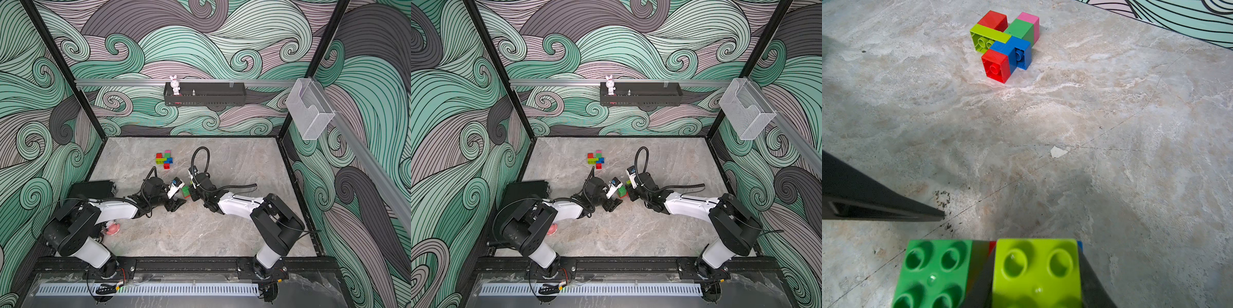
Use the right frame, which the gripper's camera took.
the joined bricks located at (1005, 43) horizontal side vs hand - left
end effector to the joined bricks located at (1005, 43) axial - 9 in
